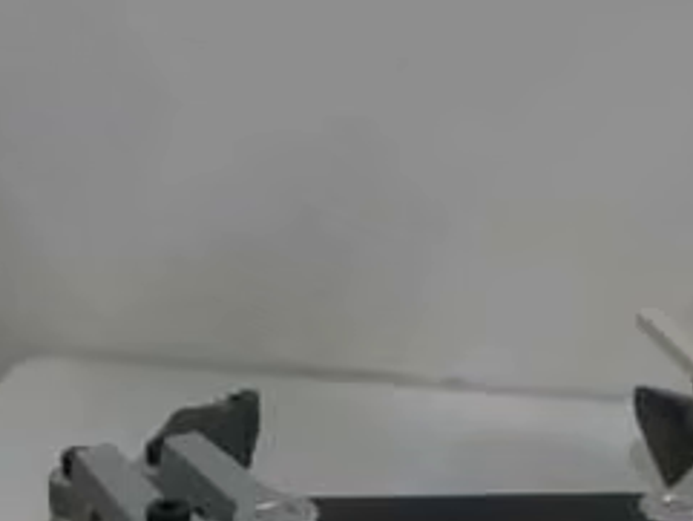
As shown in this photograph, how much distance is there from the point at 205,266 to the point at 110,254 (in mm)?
70

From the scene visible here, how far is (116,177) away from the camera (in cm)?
68.8

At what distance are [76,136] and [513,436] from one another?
371 mm

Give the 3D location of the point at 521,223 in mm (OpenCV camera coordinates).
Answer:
(127, -27, 677)

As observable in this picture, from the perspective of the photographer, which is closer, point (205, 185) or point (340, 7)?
point (340, 7)

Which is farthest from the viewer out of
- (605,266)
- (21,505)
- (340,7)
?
(605,266)

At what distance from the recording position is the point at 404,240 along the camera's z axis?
688 mm

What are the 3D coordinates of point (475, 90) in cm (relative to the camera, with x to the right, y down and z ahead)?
(9.0, -11.8, 64.6)

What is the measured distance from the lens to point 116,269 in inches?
28.08

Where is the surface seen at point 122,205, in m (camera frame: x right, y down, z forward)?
(-0.162, -0.041, 0.696)

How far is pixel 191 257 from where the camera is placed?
2.314 feet

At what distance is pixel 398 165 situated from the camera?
26.35 inches

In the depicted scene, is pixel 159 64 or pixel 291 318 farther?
pixel 291 318

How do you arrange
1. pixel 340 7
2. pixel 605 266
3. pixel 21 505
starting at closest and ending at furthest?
pixel 21 505
pixel 340 7
pixel 605 266

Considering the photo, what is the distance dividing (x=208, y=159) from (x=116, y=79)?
0.084 m

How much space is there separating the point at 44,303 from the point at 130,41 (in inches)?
8.31

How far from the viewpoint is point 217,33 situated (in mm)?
646

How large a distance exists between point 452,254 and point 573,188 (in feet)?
0.326

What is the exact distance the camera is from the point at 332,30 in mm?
640

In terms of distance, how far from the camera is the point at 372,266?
0.697 metres

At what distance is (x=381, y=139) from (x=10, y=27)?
268mm

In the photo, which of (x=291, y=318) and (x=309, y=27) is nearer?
(x=309, y=27)

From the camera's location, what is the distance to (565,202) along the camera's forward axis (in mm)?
669
